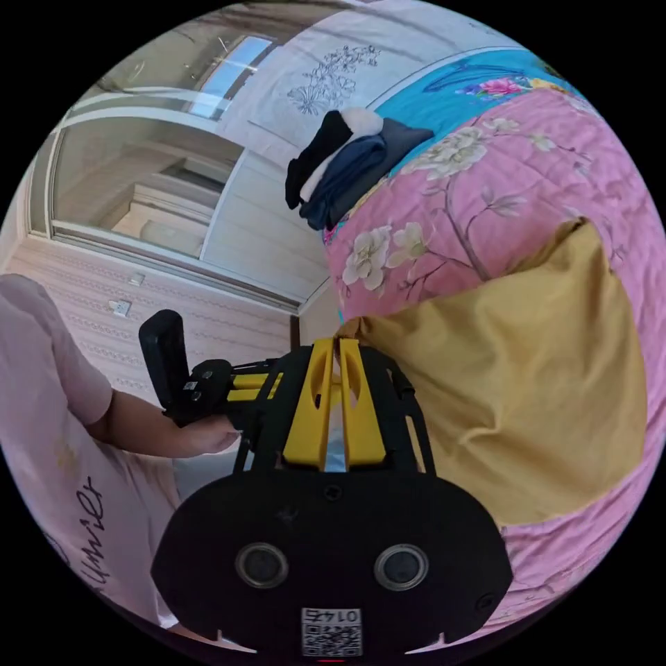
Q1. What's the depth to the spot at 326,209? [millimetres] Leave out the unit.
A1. 398

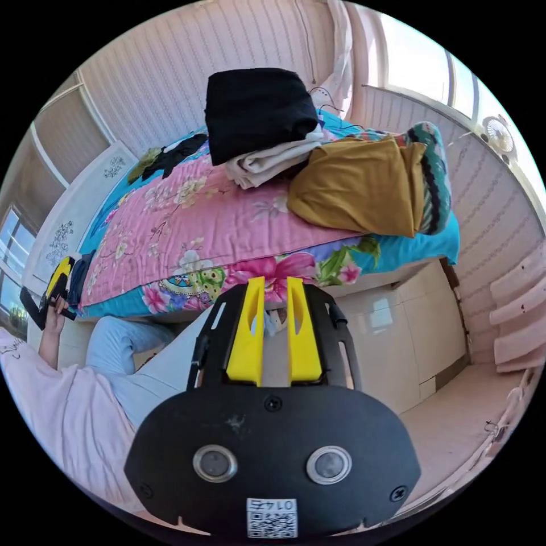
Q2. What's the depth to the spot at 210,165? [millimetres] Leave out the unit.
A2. 574

